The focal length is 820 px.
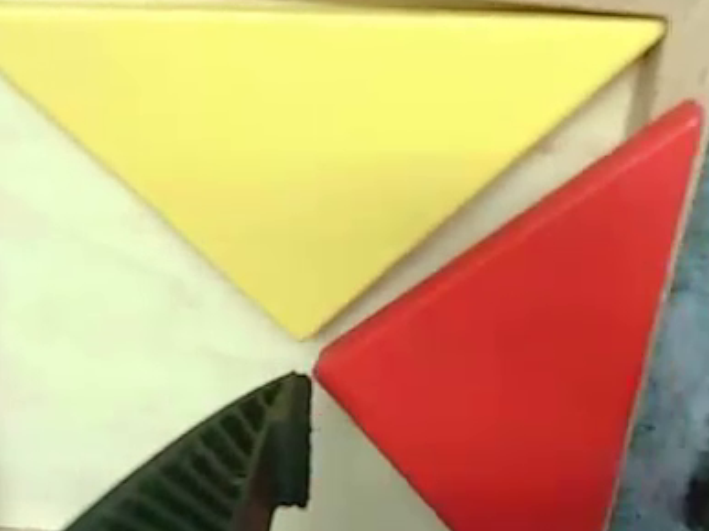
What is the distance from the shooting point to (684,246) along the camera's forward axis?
0.13 meters

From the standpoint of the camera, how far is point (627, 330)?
0.12m

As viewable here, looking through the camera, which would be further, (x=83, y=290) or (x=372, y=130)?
(x=83, y=290)

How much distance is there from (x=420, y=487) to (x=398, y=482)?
0.02 metres

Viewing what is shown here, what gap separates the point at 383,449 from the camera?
128 mm

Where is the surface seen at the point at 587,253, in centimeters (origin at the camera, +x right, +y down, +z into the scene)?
(3.2, -0.2, 11.4)

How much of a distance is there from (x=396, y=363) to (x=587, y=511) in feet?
0.13

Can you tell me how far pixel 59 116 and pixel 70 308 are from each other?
35mm

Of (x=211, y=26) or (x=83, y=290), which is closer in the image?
(x=211, y=26)

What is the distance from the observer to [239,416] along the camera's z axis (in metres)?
0.11

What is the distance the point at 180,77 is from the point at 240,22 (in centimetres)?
1.1

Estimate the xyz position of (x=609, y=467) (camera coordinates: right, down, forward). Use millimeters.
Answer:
(39, 31, 128)

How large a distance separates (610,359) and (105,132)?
0.08 metres

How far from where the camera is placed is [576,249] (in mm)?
114

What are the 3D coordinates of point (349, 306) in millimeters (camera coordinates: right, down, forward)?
(-1, 7, 133)

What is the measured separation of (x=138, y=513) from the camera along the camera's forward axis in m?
0.09

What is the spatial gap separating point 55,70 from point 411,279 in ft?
0.20

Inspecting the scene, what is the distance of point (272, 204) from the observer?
11.9 centimetres

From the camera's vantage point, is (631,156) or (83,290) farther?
(83,290)

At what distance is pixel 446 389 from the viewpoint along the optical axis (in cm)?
12.4

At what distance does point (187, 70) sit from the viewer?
11.2 centimetres
